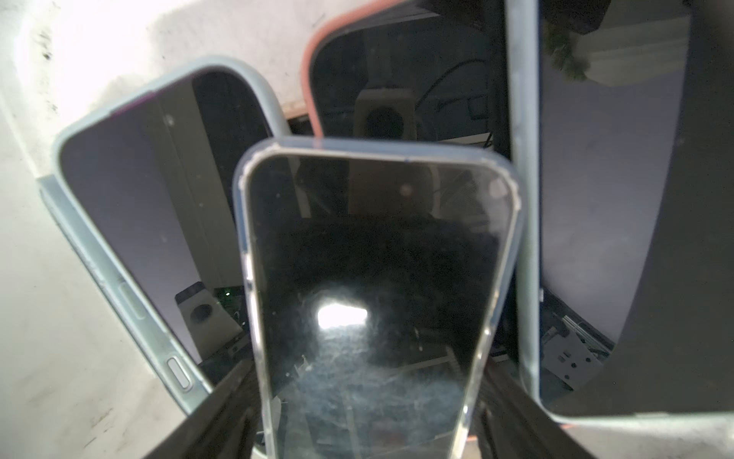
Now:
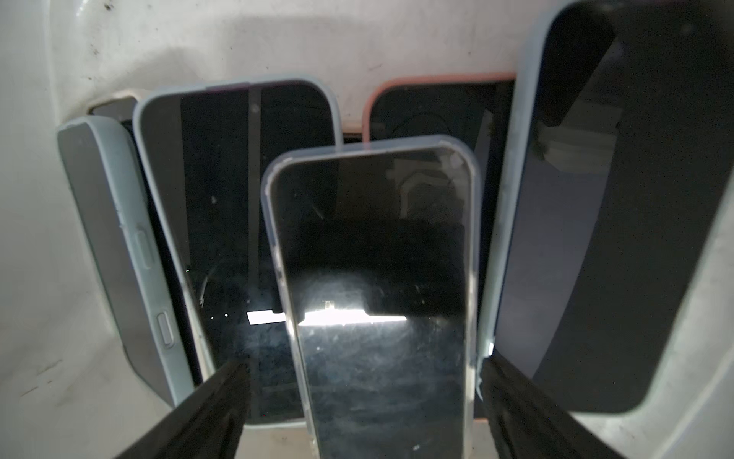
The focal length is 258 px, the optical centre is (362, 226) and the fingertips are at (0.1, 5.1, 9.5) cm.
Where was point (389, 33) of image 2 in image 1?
out of view
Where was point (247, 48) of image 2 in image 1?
[178, 51]
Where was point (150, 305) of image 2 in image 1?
[154, 353]
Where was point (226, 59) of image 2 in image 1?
[163, 72]
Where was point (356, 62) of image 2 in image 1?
[294, 22]
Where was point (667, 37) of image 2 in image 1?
out of view
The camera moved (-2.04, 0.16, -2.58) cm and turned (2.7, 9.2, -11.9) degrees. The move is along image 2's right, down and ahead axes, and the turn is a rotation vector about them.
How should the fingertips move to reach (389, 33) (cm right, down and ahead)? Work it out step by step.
Same point in image 1: out of view, so can't triangulate
Depth by eye ~ 10.5 cm
Right of the camera ~ 1.1 cm
Down from the camera ~ -7.3 cm
Offset = (right, down, depth) - fingertips = (1.1, -7.3, 10.5) - (0.1, 5.1, 9.5) = (1.0, -12.4, 1.0) cm
Between the fingers? no
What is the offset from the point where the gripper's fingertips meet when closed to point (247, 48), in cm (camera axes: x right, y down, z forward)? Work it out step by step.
Same point in image 1: (178, 51)
Lens distortion: small
With the camera's turn undone = (178, 51) rotated by (-2.7, -9.2, 11.9) degrees = (161, 6)
Parallax in x = 161 - 247 = -86 px
Pixels from centre = 161 - 362 = -201 px
Depth = (focal length * move right - pixels from centre * move ahead) / parallax = (258 * (-2.04) - (-201) * (-2.58)) / (-86) = (-526.32 - 518.58) / (-86) = -1044.9 / (-86) = 12.2 cm
Right of the camera ~ -5.4 cm
Down from the camera ~ -7.9 cm
Offset = (right, down, depth) - fingertips = (-5.4, -7.9, 12.2) - (0.1, 5.1, 9.5) = (-5.5, -13.0, 2.7) cm
Between the fingers? no
